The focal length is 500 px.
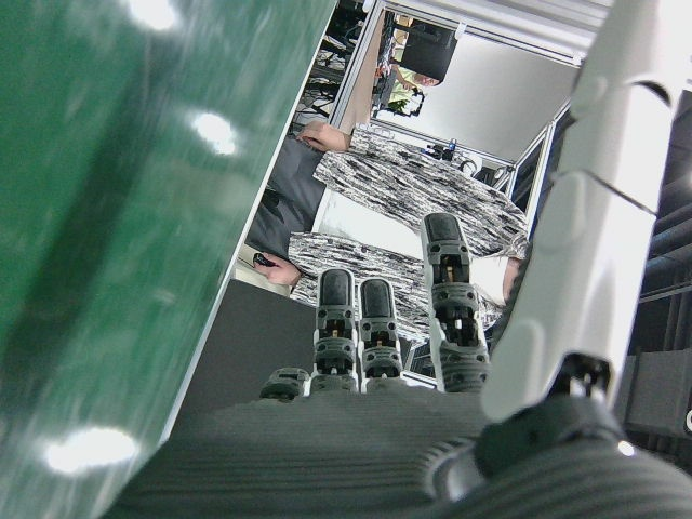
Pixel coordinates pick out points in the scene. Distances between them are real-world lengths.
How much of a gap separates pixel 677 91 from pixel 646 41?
12 millimetres

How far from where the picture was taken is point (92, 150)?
99mm

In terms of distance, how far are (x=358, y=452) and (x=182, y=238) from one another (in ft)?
0.34

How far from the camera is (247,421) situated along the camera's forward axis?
0.10 metres

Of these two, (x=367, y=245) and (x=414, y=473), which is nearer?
(x=414, y=473)

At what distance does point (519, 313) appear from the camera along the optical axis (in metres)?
0.09

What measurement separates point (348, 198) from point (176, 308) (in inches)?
49.05

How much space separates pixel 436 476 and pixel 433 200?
1378 mm

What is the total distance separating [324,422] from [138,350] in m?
0.09

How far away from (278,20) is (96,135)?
10.8 centimetres

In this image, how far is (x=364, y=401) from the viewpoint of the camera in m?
0.11

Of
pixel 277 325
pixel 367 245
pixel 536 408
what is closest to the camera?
pixel 536 408

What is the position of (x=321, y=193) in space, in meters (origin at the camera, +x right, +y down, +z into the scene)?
(-0.073, -0.198, 1.411)

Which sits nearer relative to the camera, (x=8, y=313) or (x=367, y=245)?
(x=8, y=313)

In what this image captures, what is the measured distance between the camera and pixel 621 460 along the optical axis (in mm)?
72

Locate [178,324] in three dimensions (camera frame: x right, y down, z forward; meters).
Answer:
(-0.067, 0.025, 0.199)

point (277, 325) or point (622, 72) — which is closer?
point (622, 72)

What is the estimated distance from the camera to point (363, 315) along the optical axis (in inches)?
9.71

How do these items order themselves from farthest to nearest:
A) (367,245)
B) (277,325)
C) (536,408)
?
1. (367,245)
2. (277,325)
3. (536,408)

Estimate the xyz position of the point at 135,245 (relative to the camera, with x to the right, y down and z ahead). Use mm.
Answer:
(-56, -5, 134)

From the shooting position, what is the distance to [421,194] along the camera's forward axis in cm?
142.0

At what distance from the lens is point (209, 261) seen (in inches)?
8.35

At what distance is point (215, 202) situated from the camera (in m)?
0.19
